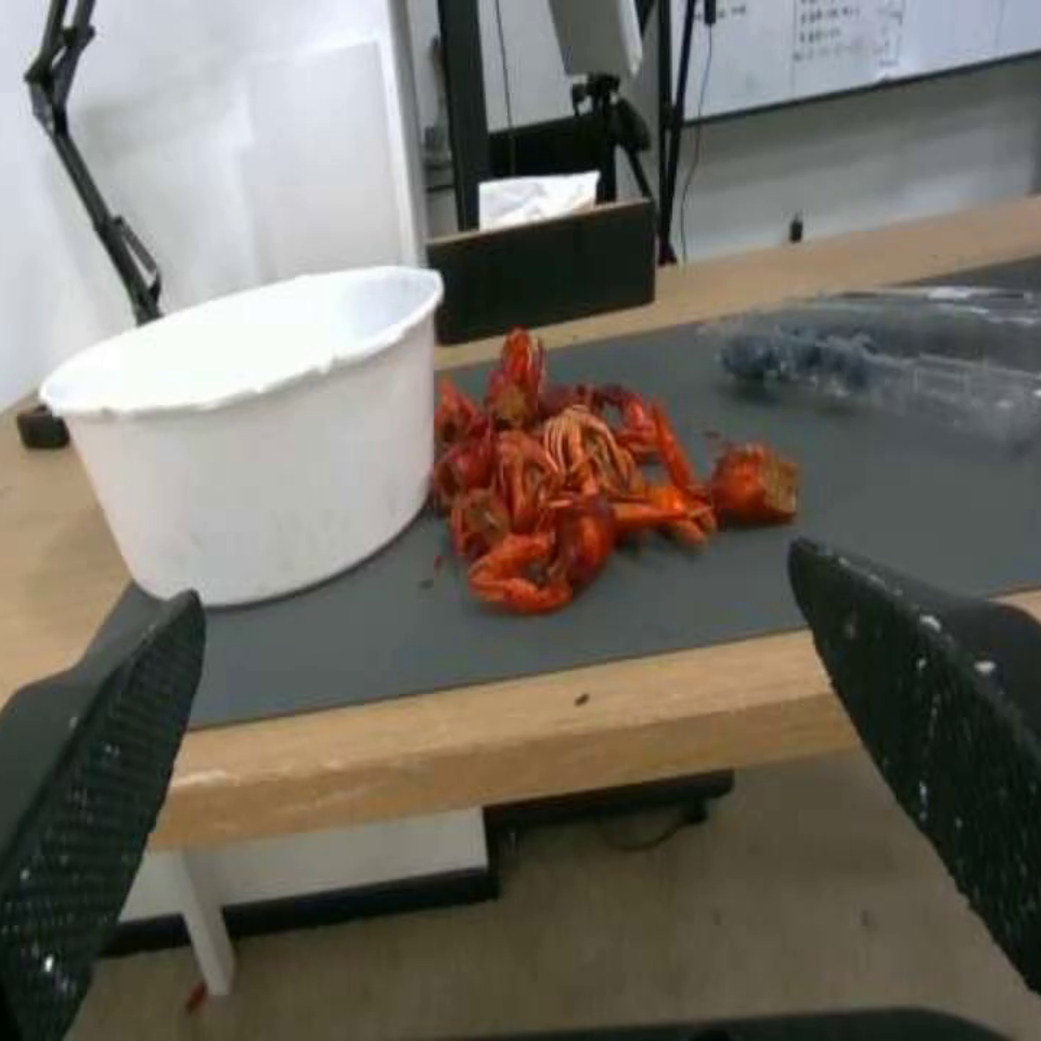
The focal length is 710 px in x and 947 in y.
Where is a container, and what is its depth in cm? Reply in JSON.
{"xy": [253, 438], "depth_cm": 32.1}
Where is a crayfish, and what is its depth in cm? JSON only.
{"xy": [503, 486], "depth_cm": 37.6}
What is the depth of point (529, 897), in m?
1.166
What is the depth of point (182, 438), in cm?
31.9
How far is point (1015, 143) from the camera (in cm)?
267.0
